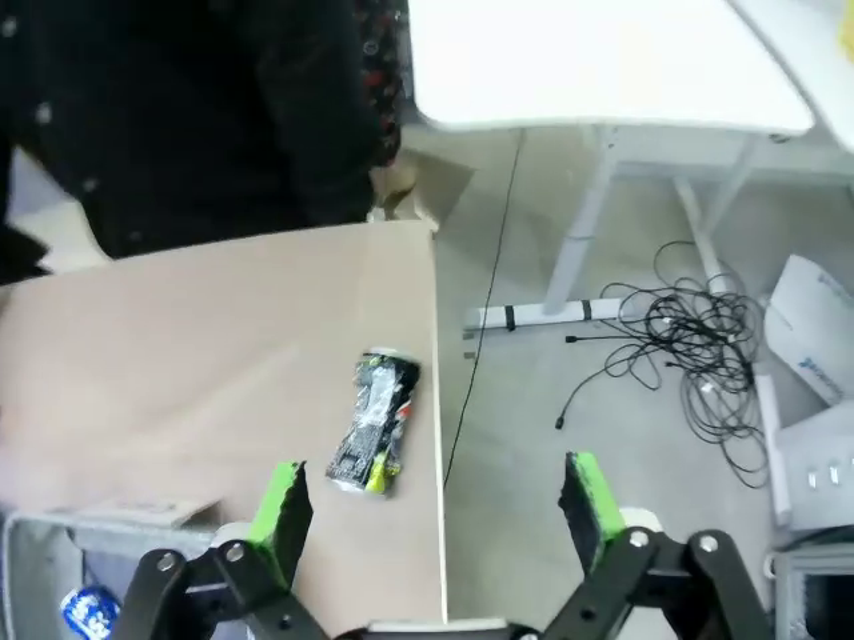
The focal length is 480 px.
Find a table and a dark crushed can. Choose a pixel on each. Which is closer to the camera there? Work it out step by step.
Table: pixel (202, 348), depth ≈ 44.3 cm
Dark crushed can: pixel (375, 424), depth ≈ 35.4 cm
Depths: 35.4 < 44.3
Closer: dark crushed can
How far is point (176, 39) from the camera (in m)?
0.31
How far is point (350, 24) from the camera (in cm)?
37.1
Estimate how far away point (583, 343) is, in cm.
130.1
